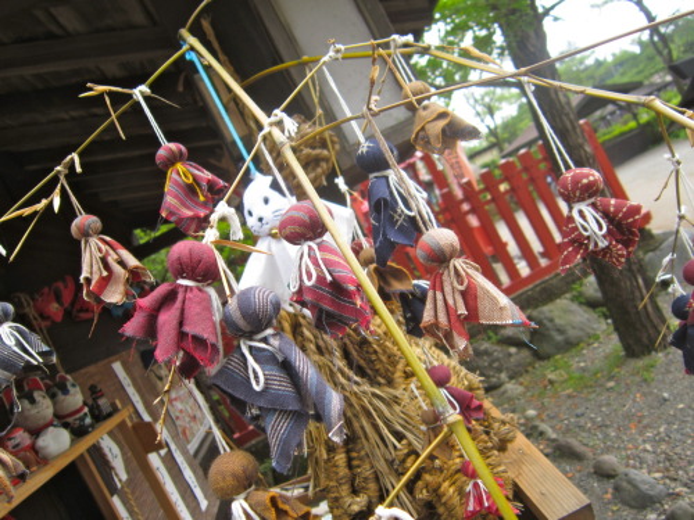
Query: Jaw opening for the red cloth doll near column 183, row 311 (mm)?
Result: Roughly 60 mm.
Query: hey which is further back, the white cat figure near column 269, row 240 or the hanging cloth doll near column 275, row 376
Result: The white cat figure.
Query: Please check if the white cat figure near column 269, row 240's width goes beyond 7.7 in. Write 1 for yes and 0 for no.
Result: 0
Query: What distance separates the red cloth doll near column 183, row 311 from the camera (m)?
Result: Roughly 0.480 m.
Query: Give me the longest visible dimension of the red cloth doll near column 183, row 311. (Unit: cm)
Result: Roughly 9.5 cm.
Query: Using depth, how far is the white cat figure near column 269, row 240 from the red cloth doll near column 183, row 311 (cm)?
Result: Roughly 20.1 cm.
